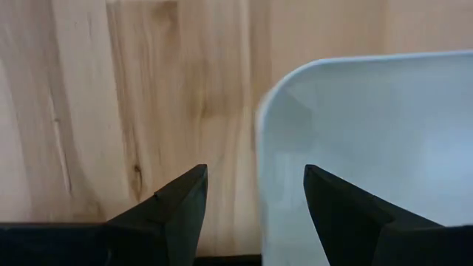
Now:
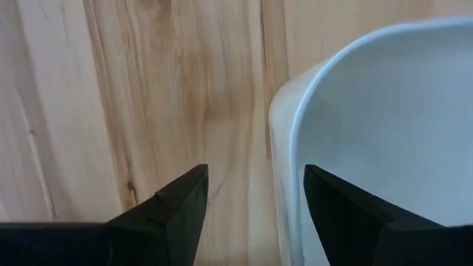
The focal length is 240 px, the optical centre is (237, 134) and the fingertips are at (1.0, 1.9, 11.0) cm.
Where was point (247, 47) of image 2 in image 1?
[238, 58]
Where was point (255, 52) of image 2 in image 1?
[244, 61]
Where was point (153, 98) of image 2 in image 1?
[160, 97]
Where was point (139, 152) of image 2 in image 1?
[146, 141]
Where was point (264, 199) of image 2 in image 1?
[248, 184]
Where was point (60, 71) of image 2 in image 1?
[84, 70]
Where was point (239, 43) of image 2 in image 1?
[233, 55]
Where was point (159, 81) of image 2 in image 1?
[166, 83]
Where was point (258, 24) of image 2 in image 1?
[247, 39]
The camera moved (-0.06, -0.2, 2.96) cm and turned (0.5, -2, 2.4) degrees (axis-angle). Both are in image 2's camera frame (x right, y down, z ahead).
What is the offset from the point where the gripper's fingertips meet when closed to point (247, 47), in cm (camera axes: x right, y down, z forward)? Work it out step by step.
In image 1: (238, 58)
Lens distortion: small
Corrected for the turn = (238, 58) rotated by (-0.5, 2, -2.4) degrees = (243, 60)
Parallax in y = 60 - 47 = 13 px
Pixels from centre = 60 - 134 = -74 px
Depth = (focal length * move down - pixels from centre * move ahead) / parallax = (240 * (-0.2) - (-74) * 2.96) / 13 = (-48 - (-219.04)) / 13 = 171.04 / 13 = 13.2 cm
Right of the camera = (x - centre x) * depth / focal length = (247 - 237) * 13.2 / 240 = 0.6 cm
Down from the camera = (y - centre y) * depth / focal length = (47 - 134) * 13.2 / 240 = -4.8 cm
Offset = (right, down, depth) - fingertips = (0.6, -4.8, 13.2) - (1.0, 1.9, 11.0) = (-0.4, -6.7, 2.2) cm
Between the fingers? no
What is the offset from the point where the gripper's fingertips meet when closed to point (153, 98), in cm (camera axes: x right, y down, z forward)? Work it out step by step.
In image 1: (160, 97)
Lens distortion: small
Corrected for the turn = (160, 97) rotated by (-0.5, 2, -2.4) degrees = (168, 103)
Parallax in x = 168 - 153 = 15 px
Pixels from centre = 168 - 237 = -69 px
Depth = (focal length * move right - pixels from centre * move ahead) / parallax = (240 * (-0.06) - (-69) * 2.96) / 15 = (-14.4 - (-204.24)) / 15 = 189.84 / 15 = 12.7 cm
Right of the camera = (x - centre x) * depth / focal length = (153 - 237) * 12.7 / 240 = -4.4 cm
Down from the camera = (y - centre y) * depth / focal length = (98 - 134) * 12.7 / 240 = -1.9 cm
Offset = (right, down, depth) - fingertips = (-4.4, -1.9, 12.7) - (1.0, 1.9, 11.0) = (-5.4, -3.8, 1.7) cm
Between the fingers? no
